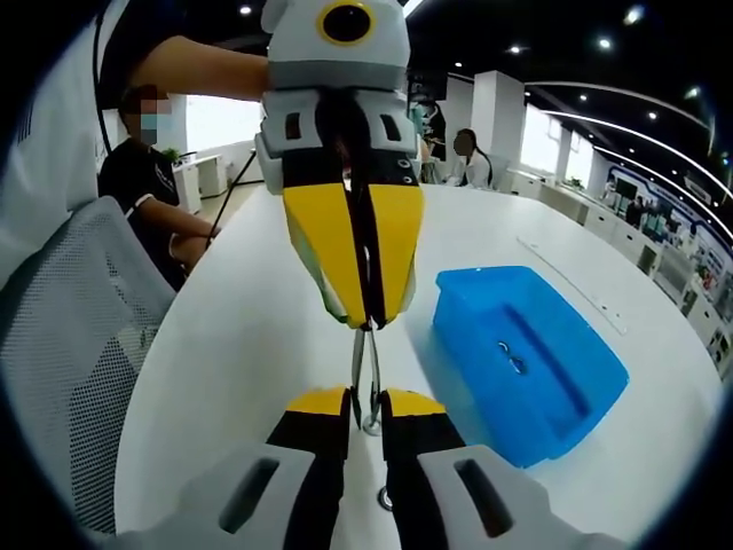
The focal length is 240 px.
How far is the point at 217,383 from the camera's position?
0.478 ft

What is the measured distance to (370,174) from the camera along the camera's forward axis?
0.284 feet

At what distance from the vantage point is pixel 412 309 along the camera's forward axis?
0.770ft

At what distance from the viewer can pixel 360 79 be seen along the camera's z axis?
103 mm

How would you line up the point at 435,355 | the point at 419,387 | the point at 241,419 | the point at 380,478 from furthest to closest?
the point at 435,355 > the point at 419,387 > the point at 241,419 > the point at 380,478

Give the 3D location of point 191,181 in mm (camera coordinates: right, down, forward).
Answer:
(-2434, -1361, 2486)

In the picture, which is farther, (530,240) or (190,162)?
(190,162)

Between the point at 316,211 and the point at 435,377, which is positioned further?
the point at 435,377

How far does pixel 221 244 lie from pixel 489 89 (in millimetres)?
4624

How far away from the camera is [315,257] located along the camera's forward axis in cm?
7.2

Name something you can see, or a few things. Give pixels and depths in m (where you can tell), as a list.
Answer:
- container [470, 367]: 0.157 m
- table [230, 345]: 0.179 m
- tweezers [357, 353]

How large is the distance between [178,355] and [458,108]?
510.3 centimetres

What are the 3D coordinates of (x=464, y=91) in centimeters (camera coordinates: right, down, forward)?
(186.5, -365.2, 333.5)

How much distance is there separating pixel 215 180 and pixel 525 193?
15.595 ft

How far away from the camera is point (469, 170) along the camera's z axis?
192.0 cm

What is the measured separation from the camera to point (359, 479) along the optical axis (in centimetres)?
10.4

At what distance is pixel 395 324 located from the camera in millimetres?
216

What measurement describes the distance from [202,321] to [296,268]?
12.9 cm
